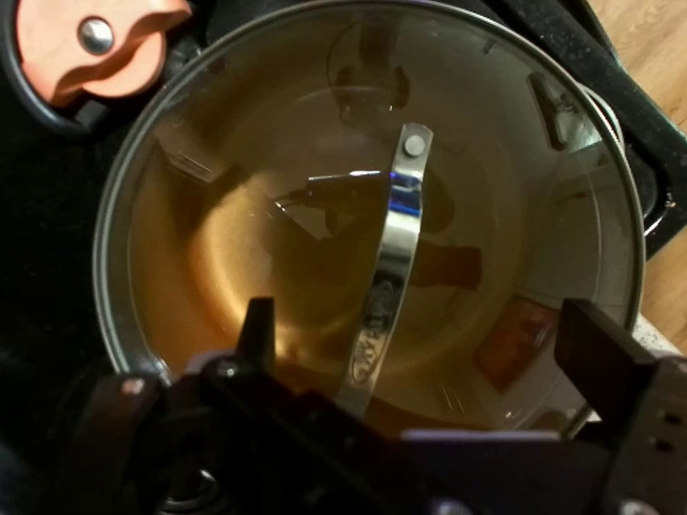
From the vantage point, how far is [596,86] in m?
0.332

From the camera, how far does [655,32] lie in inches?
46.63

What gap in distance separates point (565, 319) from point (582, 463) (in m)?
0.075

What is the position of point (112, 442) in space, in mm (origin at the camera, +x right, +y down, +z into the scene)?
(-40, 32, 89)

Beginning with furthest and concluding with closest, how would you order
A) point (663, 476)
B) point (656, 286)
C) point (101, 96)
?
point (656, 286) → point (101, 96) → point (663, 476)

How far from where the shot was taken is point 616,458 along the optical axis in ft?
0.274

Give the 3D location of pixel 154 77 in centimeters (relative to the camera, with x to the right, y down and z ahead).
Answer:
(-6.8, -6.4, 18.5)

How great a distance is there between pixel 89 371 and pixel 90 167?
0.151 m

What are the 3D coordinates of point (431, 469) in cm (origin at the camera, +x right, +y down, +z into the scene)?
(1.4, 3.4, 8.5)

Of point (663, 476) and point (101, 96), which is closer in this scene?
point (663, 476)

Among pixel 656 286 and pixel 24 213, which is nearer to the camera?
pixel 24 213

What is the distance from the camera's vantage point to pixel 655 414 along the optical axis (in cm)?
9.6

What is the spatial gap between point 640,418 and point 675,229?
30.7 cm

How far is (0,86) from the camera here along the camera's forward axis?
1.081 feet

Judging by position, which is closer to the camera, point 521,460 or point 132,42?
point 521,460

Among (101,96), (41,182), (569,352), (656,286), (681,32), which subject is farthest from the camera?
(656,286)

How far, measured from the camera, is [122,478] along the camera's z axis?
82 mm

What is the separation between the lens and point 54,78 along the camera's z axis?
0.175 metres

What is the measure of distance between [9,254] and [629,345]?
14.86 inches

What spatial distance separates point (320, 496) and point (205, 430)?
39 millimetres

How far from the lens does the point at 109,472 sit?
0.083 m

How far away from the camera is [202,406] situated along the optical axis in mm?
110

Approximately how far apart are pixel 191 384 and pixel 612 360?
0.103m
